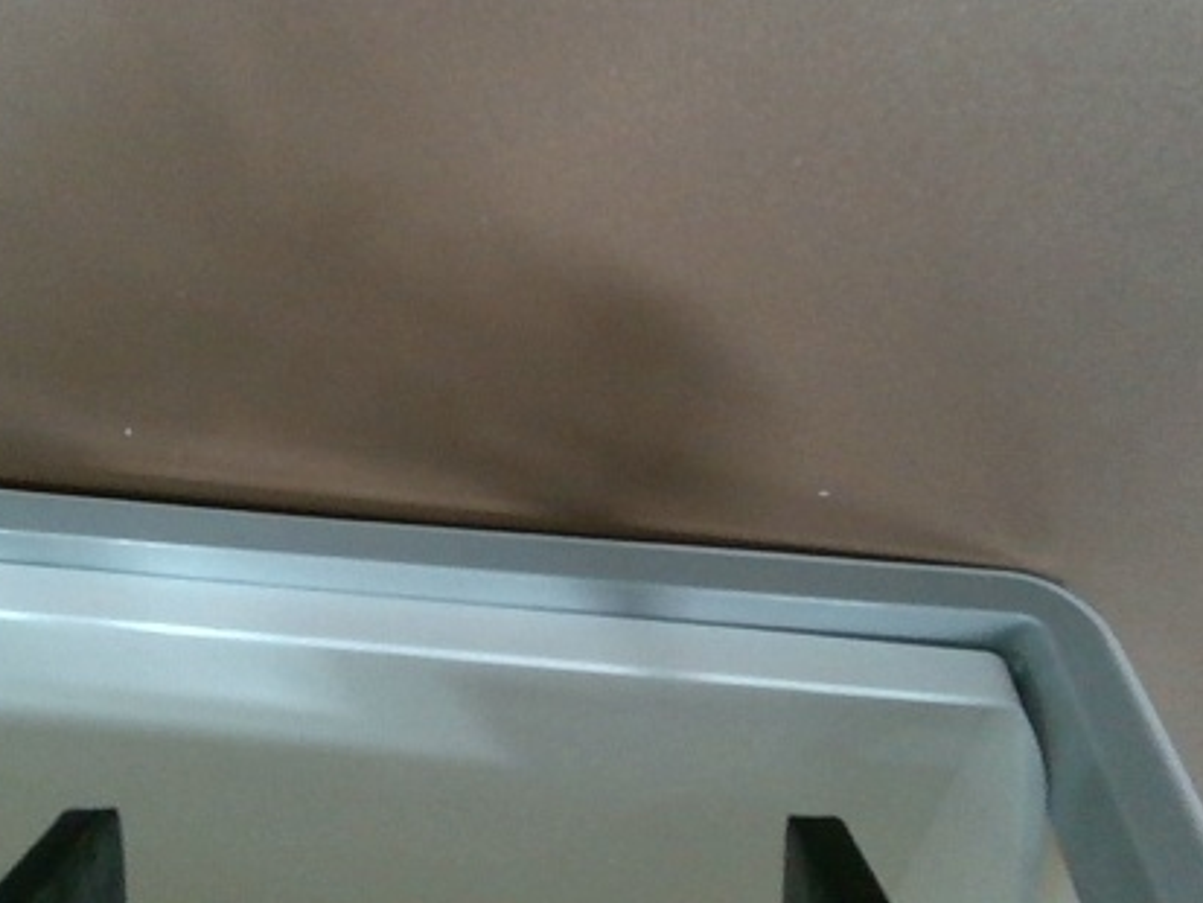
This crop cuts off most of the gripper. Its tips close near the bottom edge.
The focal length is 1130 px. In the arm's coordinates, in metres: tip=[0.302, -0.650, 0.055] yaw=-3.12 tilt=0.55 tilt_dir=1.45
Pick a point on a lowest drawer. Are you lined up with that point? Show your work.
Lowest drawer: at (313, 758)
Where the gripper would land: (453, 879)
Gap right in the image ≈ -0.034 m
Gap up in the image ≈ -0.027 m, after correcting for the viewing angle (in raw pixels, the point is above the landing spot)
Image right, in the arm's axes = (cos(yaw), sin(yaw)) = (cos(-3.12), sin(-3.12)) = (-1.000, -0.022)
Image up, in the arm's axes = (-sin(yaw), cos(yaw)) = (0.022, -1.000)
Move = gap right * image right + gap up * image up = -0.034 * (-1.000, -0.022) + (-0.027) * (0.022, -1.000) = (0.033, 0.028) m
Goal = tip + move = (0.302, -0.650) + (0.033, 0.028) = (0.335, -0.622) m
Distance to move = sqrt(0.033^2 + 0.028^2) = 0.043 m
Lined up (within 0.02 m)? 0.043 >= 0.02, so no
